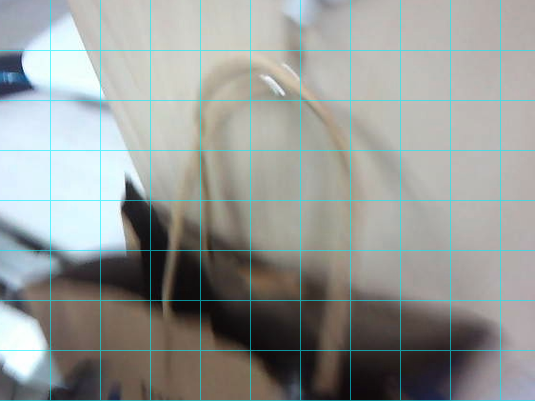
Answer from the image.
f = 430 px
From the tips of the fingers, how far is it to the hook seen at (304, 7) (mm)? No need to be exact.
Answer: That's about 90 millimeters.
